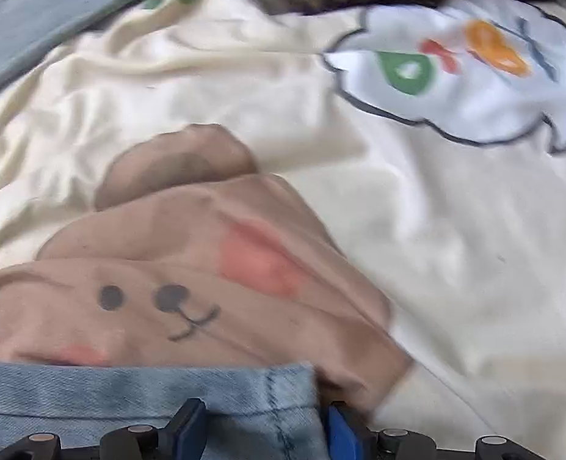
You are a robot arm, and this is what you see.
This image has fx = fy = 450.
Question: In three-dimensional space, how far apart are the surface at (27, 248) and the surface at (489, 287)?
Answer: Best guess: 8.4 inches.

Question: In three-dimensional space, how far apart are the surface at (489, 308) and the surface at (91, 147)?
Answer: Best guess: 8.2 inches.

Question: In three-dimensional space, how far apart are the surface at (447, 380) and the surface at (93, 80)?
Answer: Best guess: 10.1 inches.

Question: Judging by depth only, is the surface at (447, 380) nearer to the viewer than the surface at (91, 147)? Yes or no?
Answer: Yes

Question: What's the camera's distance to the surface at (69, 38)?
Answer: Close to 11.5 inches.

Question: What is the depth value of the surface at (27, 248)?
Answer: Roughly 7.8 inches.

